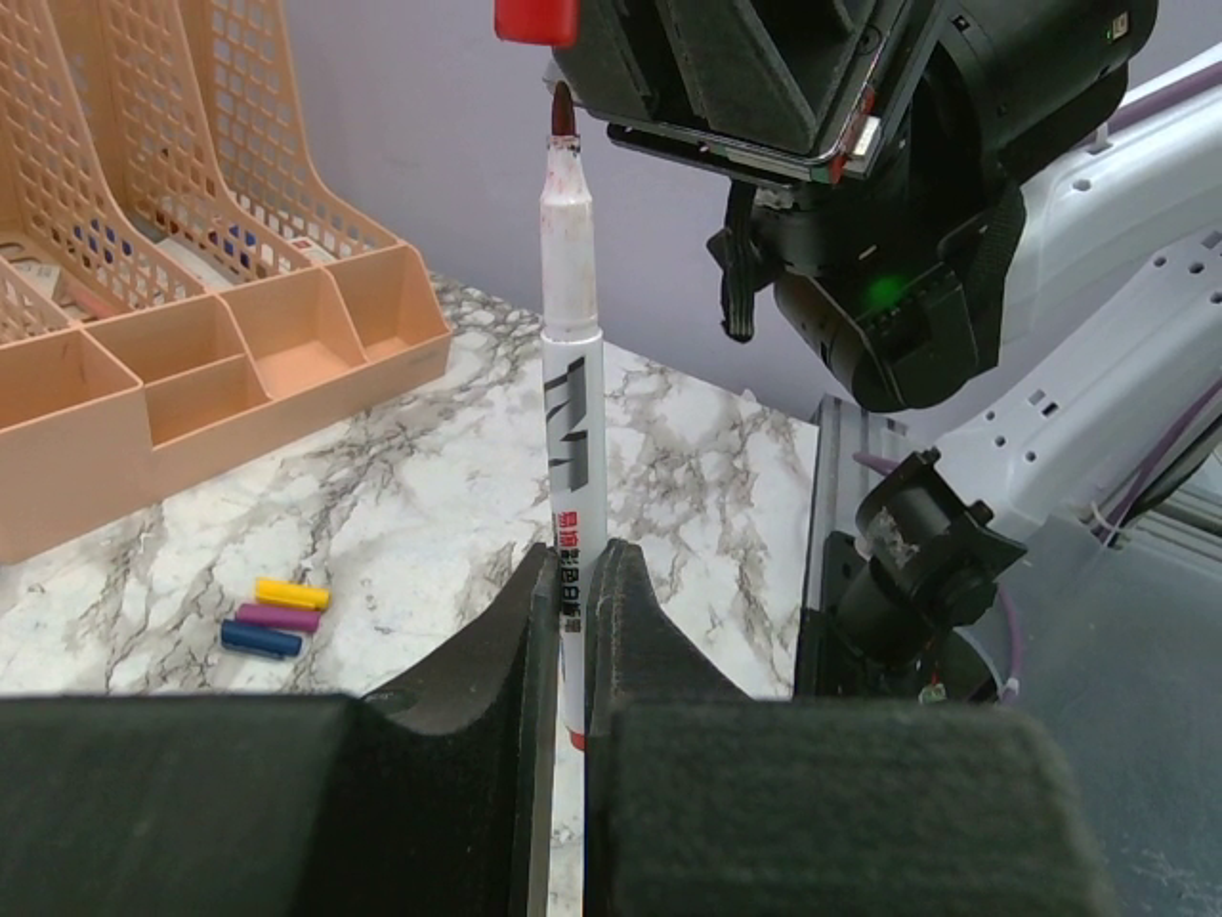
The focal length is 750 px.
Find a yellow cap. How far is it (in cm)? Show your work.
Location: (270, 593)
Endpoints: (257, 589), (326, 601)
Size in pixels = sqrt((326 - 257)^2 + (601 - 589)^2) = 70 px
True size: about 3.8 cm
Distance from the camera = focal length * true size / size in pixels = 750 * 3.8 / 70 = 40.7 cm
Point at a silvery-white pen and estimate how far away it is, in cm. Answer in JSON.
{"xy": [575, 400], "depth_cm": 12.1}
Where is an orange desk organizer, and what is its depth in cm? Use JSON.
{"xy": [176, 390], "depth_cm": 45.1}
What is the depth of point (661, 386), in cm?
70.7
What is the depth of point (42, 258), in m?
0.57
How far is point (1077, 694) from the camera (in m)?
0.55
